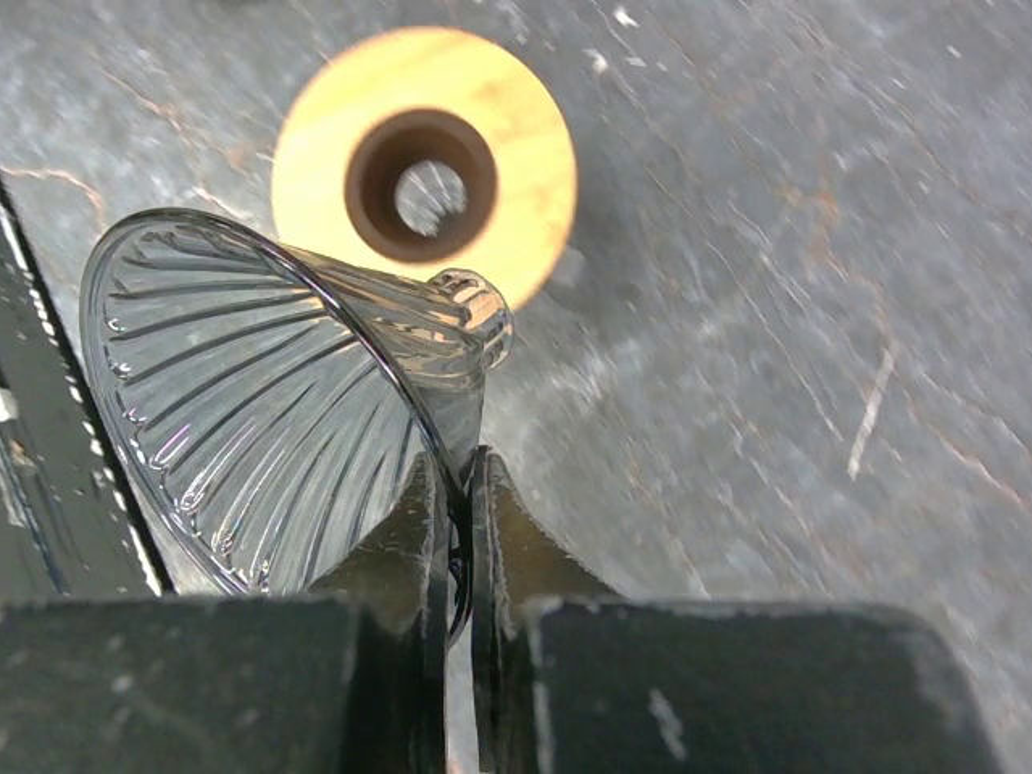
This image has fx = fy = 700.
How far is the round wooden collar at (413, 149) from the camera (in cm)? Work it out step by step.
True span ≈ 11.8 cm
Edge pixels: (288, 116), (576, 192)
Apparent span = √((576 - 288)² + (192 - 116)²) = 298 px
Depth = focal length × true span / apparent span = 700 × 11.8 / 298 = 27.7 cm
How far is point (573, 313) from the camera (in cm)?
36.0
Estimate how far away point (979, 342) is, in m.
0.334
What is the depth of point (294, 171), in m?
0.277
